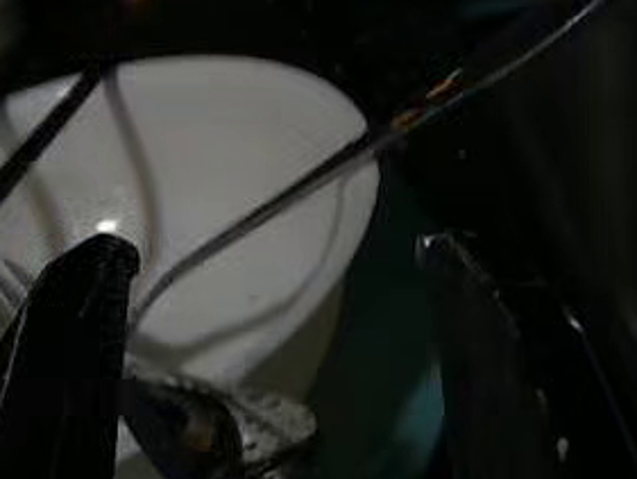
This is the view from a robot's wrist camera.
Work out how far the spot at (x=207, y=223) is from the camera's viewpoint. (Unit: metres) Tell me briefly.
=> 0.229 m, roughly.
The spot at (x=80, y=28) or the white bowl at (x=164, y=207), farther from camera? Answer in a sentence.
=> The spot at (x=80, y=28) lies farther out.
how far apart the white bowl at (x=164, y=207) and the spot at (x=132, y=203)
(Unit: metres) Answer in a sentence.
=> My estimate is 0.010 m.
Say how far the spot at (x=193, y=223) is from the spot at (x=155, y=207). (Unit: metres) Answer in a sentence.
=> The distance is about 0.012 m.
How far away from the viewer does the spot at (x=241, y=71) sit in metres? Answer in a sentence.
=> That's 0.232 m.
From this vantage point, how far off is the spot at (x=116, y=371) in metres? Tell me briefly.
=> Around 0.088 m.
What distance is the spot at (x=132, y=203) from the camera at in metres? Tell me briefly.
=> 0.237 m.
